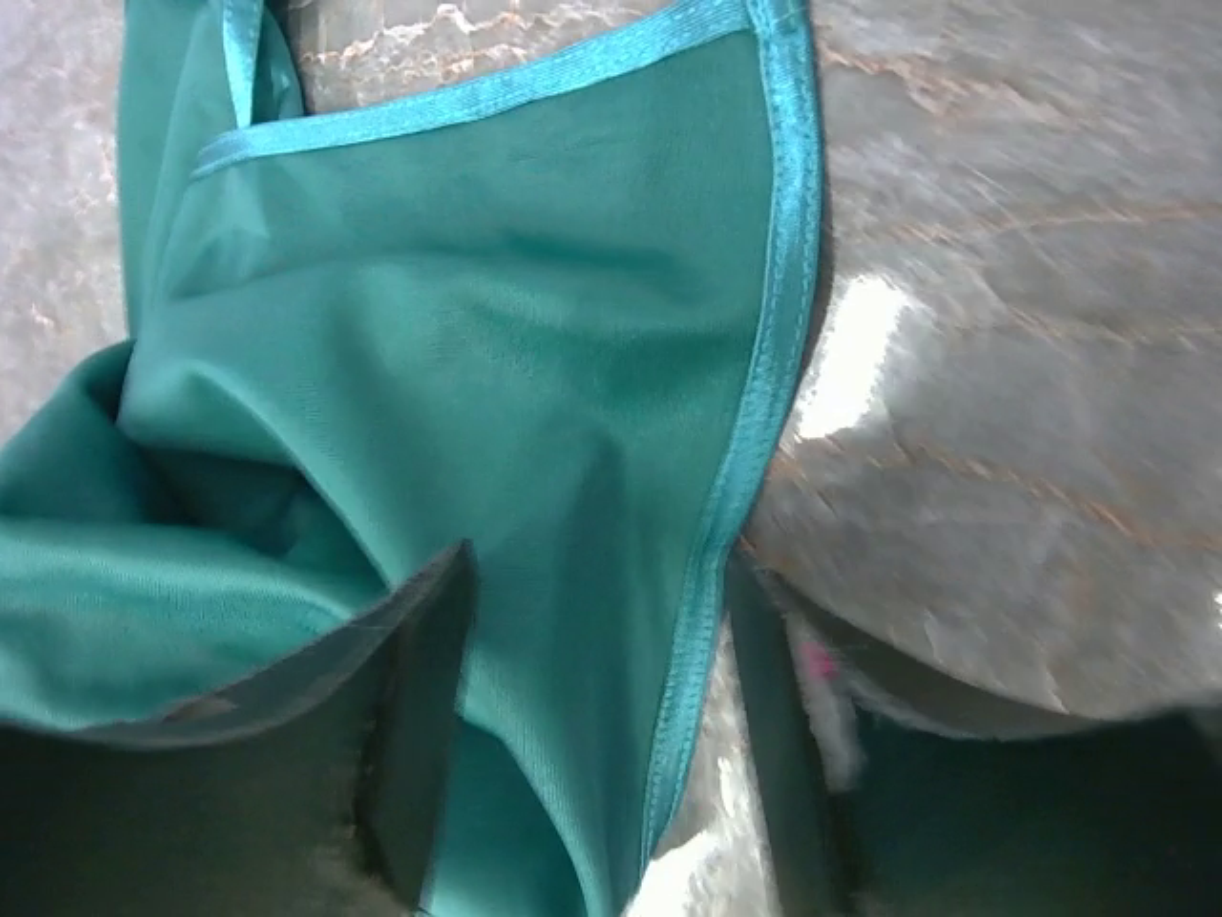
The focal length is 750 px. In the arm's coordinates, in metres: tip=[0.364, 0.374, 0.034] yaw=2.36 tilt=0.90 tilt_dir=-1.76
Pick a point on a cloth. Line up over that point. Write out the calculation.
Cloth: pixel (575, 440)
Where the gripper would land: (618, 555)
Error right in the image: about -0.010 m
Error up in the image: about 0.024 m
Image right, in the arm's axes = (cos(yaw), sin(yaw)) = (cos(2.36), sin(2.36)) = (-0.710, 0.704)
Image up, in the arm's axes = (-sin(yaw), cos(yaw)) = (-0.704, -0.710)
Move = error right * image right + error up * image up = -0.010 * (-0.710, 0.704) + 0.024 * (-0.704, -0.710) = (-0.010, -0.024) m
Target = tip + move = (0.364, 0.374) + (-0.010, -0.024) = (0.354, 0.350) m
Length of the move = sqrt((-0.010)^2 + (-0.024)^2) = 0.026 m
Lined up already (within 0.02 m)? 0.026 >= 0.02, so no
